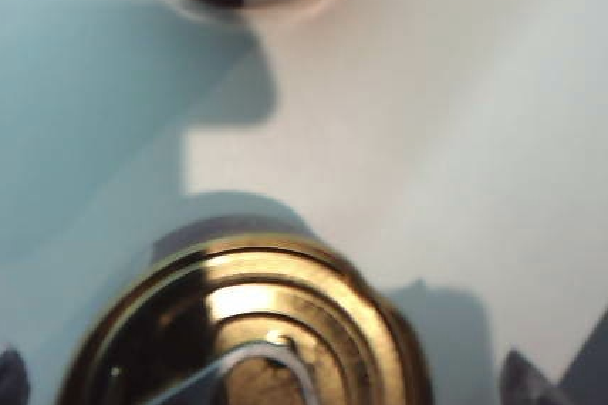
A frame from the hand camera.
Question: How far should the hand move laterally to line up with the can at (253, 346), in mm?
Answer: Left 1 millimeter

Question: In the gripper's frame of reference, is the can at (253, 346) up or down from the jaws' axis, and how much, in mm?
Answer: Up 4 millimeters

